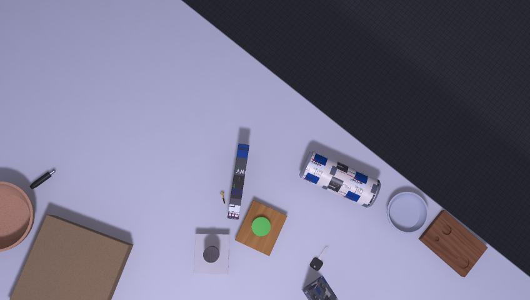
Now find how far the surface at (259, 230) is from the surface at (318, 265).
122 millimeters

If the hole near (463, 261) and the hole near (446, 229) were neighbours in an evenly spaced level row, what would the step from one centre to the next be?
61 millimeters

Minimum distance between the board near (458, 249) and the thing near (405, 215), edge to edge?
11 millimeters

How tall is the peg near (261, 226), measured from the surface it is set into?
9 millimeters

